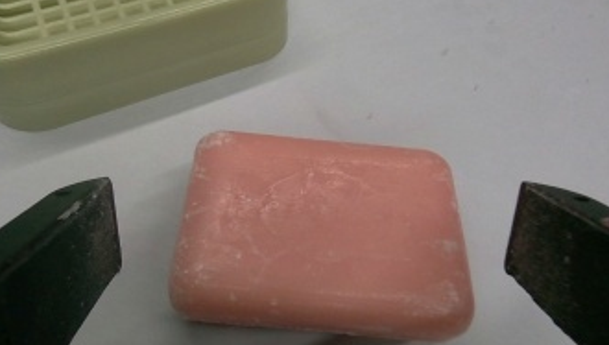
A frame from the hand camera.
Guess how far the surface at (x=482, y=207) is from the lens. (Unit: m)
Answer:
0.148
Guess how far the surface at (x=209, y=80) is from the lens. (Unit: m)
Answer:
0.162
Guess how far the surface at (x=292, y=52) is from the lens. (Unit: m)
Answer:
0.175
